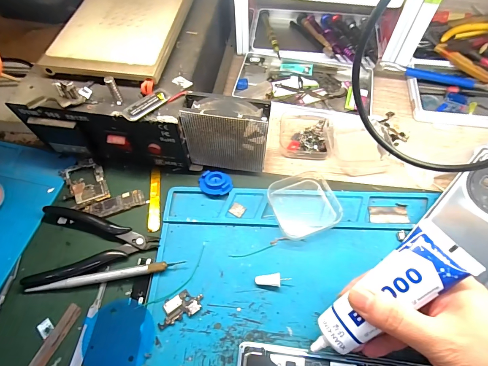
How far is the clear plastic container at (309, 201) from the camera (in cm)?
30.2
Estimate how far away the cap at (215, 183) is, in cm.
31.7
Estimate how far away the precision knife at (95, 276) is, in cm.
27.2
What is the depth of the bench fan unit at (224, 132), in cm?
29.9
